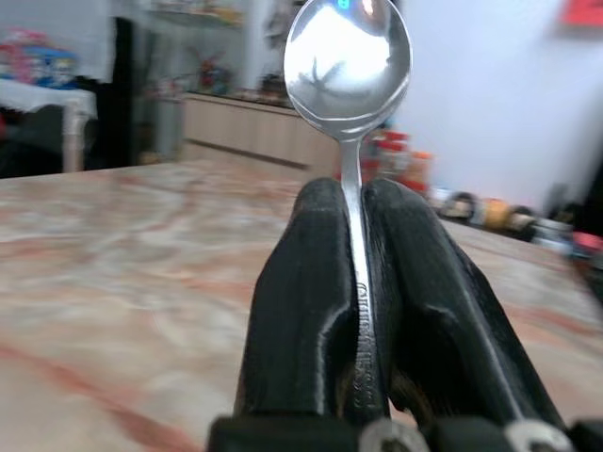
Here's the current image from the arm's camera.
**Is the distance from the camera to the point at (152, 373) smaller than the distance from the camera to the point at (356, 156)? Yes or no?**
no

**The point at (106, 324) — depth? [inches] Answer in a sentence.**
The depth is 12.5 in.

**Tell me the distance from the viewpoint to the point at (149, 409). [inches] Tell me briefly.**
Roughly 9.3 in from the viewpoint.

